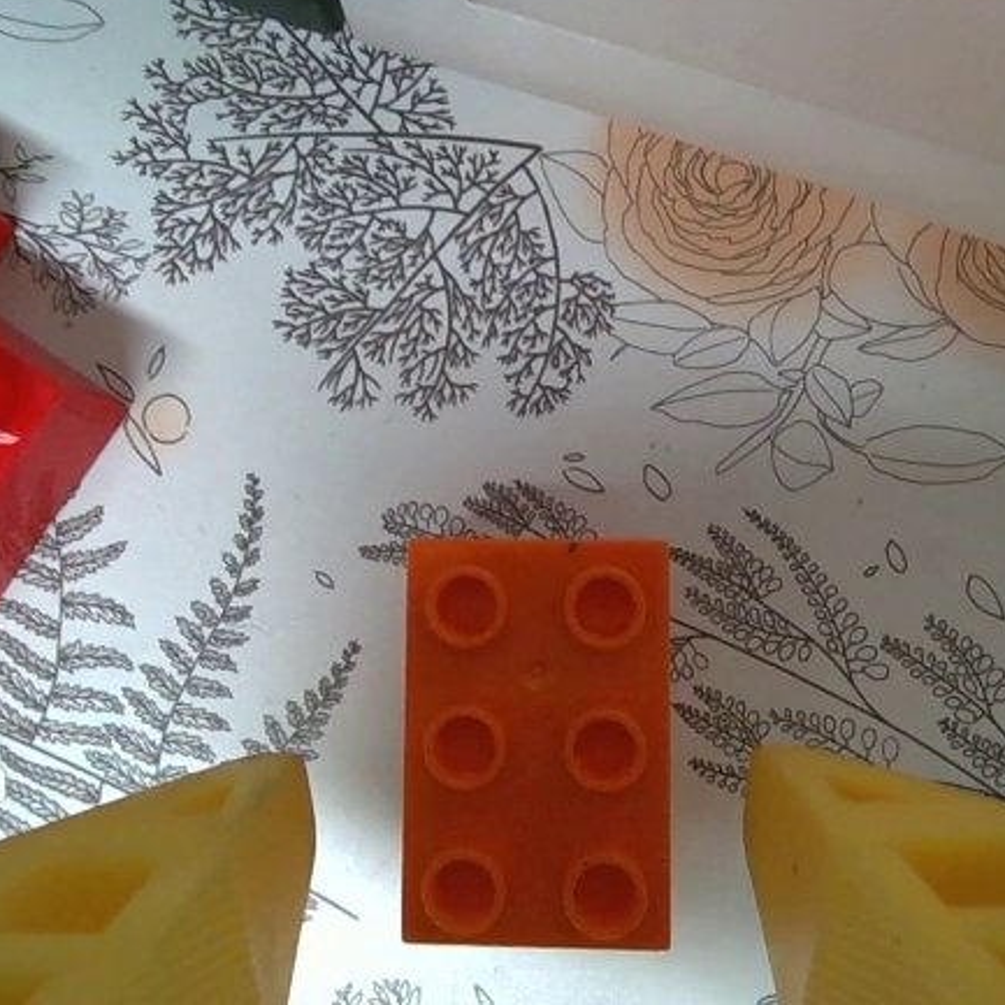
**Question:** The length of the orange brick is what? Answer in cm.
**Answer:** 4.5

**Question:** How wide is the orange brick, for grasping purposes? Answer in cm.
**Answer:** 3.0

**Question:** Checking: how far is the orange brick from my camera right now? Answer in cm.
**Answer:** 10.3

**Question:** Tell me the distance from the camera to the white bin. Answer in cm.
**Answer:** 9.4

